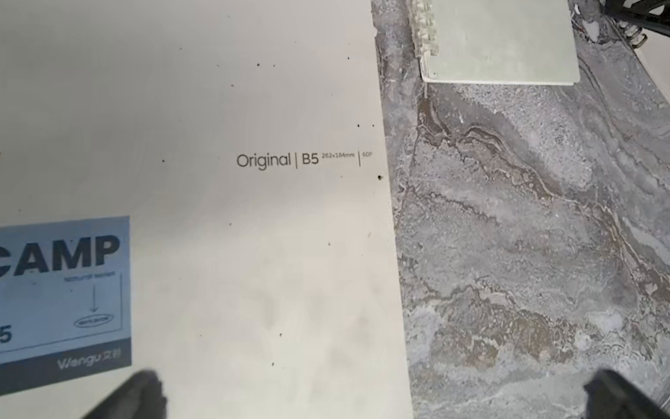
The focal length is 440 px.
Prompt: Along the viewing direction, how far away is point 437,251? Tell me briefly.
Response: 266 mm, roughly.

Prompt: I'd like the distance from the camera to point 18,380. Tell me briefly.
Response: Depth: 188 mm.

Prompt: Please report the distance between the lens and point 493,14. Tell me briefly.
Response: 297 mm, roughly.

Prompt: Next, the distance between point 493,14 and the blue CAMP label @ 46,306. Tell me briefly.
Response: Estimated: 299 mm.

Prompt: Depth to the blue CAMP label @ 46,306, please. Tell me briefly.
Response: About 192 mm from the camera.

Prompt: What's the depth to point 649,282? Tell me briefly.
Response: Point 649,282 sits about 341 mm away.

